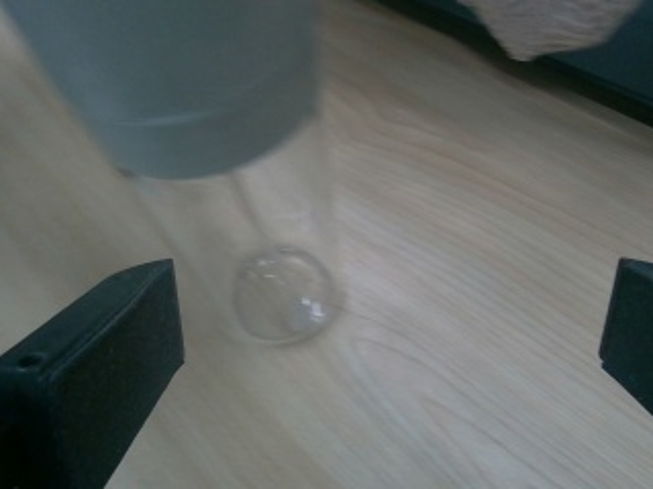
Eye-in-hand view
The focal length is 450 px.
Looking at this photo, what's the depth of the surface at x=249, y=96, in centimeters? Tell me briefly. Around 9.2 centimeters.
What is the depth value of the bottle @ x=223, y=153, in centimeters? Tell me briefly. Roughly 9.8 centimeters.
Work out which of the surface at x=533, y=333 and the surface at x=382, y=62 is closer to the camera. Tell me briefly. The surface at x=533, y=333.
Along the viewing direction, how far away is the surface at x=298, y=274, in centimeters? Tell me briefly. 21.9 centimeters from the camera.
